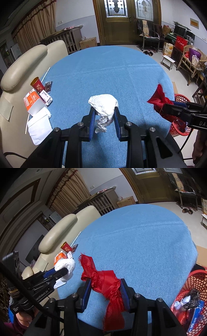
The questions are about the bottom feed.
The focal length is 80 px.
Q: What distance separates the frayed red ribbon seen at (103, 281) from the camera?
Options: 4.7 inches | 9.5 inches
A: 4.7 inches
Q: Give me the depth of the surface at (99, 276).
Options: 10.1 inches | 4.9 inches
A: 4.9 inches
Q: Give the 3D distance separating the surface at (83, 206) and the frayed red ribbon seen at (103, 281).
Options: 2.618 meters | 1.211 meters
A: 2.618 meters
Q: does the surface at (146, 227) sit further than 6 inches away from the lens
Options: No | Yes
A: Yes
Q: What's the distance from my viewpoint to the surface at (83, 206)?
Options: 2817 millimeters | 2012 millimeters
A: 2012 millimeters
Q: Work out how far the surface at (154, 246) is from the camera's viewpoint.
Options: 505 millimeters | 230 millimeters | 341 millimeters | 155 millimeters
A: 230 millimeters
